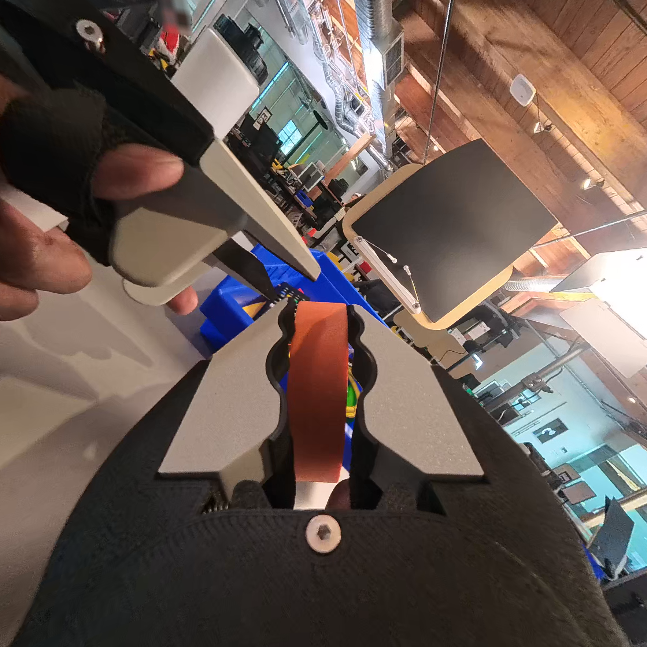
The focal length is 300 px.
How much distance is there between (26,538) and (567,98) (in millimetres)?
4109

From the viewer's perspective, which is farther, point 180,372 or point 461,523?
point 180,372

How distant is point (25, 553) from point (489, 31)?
4.263 m

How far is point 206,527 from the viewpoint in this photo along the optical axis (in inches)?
1.97

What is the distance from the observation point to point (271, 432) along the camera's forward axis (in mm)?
71

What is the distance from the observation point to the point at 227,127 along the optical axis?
365 millimetres

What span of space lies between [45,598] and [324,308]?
4.53 inches

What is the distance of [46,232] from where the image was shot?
0.116m

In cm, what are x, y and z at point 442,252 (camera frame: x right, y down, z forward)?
(25.9, -15.0, 64.2)

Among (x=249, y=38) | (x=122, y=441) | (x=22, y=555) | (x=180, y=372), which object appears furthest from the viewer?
(x=249, y=38)

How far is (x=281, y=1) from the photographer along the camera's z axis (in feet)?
16.819

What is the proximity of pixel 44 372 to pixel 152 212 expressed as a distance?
0.384ft

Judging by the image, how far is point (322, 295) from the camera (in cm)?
51.6

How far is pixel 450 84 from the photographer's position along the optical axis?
4.054 meters

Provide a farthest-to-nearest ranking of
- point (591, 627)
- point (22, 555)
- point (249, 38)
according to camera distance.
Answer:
point (249, 38), point (22, 555), point (591, 627)

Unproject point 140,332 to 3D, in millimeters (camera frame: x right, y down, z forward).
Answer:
(-137, 8, 222)

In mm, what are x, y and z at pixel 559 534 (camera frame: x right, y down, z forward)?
(44, 39, 53)

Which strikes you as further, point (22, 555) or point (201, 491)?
point (22, 555)

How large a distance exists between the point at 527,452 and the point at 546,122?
13.320 ft

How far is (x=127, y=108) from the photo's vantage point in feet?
0.316

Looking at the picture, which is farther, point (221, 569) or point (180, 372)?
point (180, 372)

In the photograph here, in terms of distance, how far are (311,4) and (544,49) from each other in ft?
13.754

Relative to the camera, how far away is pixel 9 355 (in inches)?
5.80
